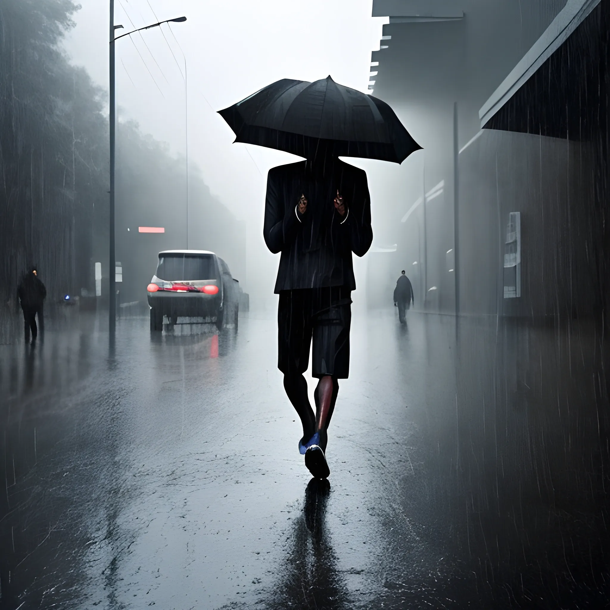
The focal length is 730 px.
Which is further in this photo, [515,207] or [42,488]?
[515,207]

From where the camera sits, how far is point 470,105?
26266 millimetres

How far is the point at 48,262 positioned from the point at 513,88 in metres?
39.1

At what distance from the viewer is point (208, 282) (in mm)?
17156

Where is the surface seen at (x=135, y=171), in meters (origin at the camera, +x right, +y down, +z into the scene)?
(-12.99, -10.23, 55.75)

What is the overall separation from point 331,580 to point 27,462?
2.70 m

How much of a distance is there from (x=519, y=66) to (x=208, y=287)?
832 cm

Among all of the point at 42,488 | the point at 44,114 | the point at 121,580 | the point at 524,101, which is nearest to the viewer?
the point at 121,580

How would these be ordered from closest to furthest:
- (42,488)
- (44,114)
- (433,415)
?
(42,488) < (433,415) < (44,114)

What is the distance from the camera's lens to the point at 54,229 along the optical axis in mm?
46094

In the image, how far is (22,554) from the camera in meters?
2.89

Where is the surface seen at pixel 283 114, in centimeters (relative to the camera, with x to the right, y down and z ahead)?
(-11, -103, 392)

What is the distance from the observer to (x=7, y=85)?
37656 mm

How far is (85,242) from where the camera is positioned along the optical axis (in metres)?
46.7

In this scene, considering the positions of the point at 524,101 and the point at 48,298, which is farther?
the point at 48,298

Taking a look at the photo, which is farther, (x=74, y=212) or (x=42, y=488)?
(x=74, y=212)

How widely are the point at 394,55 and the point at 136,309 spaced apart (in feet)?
55.4

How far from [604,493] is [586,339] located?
34.6ft

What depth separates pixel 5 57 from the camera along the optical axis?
4228cm

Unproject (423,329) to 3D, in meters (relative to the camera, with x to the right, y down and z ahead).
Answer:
(3.53, 0.73, 21.70)

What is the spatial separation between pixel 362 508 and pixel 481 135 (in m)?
23.6

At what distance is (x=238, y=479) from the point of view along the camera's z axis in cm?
400

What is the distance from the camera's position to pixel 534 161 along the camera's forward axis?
20391 mm
